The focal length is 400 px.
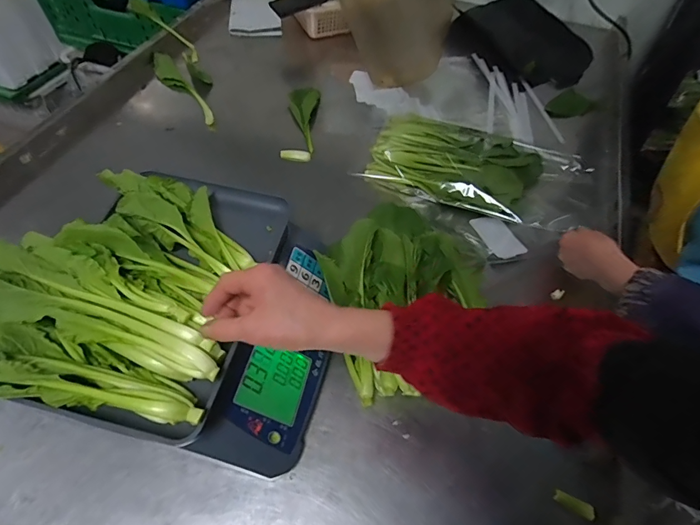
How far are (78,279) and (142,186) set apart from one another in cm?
16.7

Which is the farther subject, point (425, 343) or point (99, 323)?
point (99, 323)

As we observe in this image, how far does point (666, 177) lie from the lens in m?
0.563

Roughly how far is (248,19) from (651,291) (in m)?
1.200

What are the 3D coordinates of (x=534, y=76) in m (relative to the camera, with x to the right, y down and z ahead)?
(0.461, -0.466, 1.005)

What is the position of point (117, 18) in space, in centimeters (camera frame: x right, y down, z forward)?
(-69.8, -73.3, 117.9)

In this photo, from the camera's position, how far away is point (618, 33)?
1.025 metres

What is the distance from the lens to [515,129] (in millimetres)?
890

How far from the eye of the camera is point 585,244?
549mm

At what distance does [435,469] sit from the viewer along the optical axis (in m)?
0.493

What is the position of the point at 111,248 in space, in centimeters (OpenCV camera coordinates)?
(-28.3, -1.6, 46.5)

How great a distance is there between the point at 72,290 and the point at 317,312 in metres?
0.275

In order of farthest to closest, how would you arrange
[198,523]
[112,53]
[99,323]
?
1. [112,53]
2. [198,523]
3. [99,323]

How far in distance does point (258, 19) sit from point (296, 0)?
0.146 metres

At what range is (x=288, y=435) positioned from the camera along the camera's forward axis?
47.6 centimetres

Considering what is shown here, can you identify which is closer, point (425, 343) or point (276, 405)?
point (425, 343)

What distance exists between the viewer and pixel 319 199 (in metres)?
0.843

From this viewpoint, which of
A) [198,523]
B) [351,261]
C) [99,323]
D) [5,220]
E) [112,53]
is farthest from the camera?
[112,53]

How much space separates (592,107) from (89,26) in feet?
4.841

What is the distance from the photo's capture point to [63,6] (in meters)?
1.206

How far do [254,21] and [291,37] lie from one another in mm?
163

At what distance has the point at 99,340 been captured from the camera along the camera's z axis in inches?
15.67
